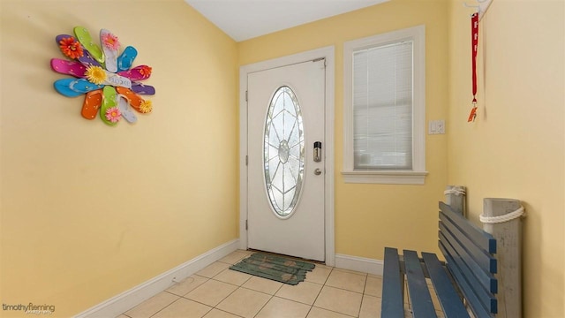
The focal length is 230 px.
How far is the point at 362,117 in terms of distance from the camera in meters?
2.30

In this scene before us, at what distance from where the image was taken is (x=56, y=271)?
1347mm

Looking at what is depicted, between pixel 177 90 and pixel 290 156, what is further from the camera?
pixel 290 156

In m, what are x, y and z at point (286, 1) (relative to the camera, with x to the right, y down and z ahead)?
(0.04, -1.50, 2.20)

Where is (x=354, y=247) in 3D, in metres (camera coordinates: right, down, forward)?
(0.72, 0.89, 2.31)

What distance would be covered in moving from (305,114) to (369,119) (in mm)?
666

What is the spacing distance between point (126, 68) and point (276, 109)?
148 centimetres

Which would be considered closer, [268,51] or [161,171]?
[161,171]

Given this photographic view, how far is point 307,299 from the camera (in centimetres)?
183

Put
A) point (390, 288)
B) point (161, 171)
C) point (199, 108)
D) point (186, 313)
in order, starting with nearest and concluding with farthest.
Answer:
point (390, 288) → point (186, 313) → point (161, 171) → point (199, 108)

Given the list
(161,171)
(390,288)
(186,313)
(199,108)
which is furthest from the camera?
(199,108)

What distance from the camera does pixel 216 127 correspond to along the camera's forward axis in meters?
2.61

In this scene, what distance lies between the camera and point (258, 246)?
2.78m

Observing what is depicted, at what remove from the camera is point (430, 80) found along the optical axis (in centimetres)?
206

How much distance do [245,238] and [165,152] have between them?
1447 millimetres

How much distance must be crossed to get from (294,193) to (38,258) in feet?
6.53

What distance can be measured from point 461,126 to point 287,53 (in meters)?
1.85

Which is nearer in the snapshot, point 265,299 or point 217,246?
point 265,299

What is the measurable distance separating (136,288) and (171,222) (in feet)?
1.75

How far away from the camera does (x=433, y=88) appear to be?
2049mm

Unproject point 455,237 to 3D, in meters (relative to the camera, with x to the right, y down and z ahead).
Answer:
(0.93, 0.42, 1.25)

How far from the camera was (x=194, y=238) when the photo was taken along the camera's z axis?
7.53 ft

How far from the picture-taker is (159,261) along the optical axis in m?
1.95
